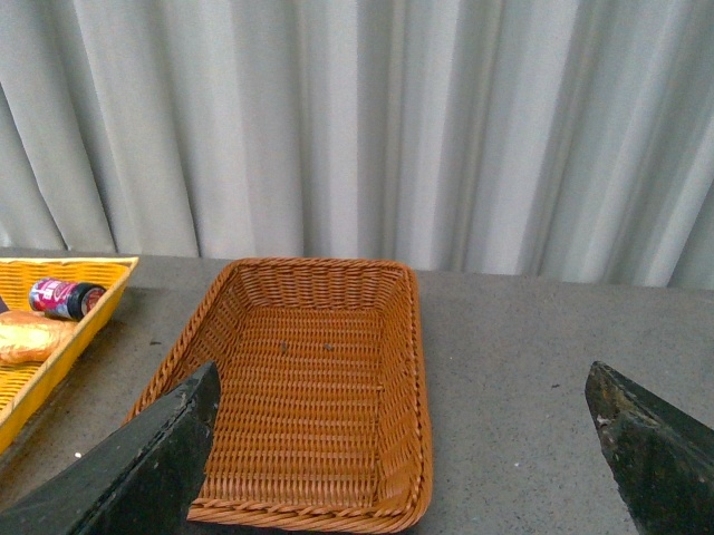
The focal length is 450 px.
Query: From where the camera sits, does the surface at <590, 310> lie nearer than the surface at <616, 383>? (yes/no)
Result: No
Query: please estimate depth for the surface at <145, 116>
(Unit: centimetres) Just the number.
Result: 60.2
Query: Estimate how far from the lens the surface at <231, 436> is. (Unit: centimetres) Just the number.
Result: 40.4
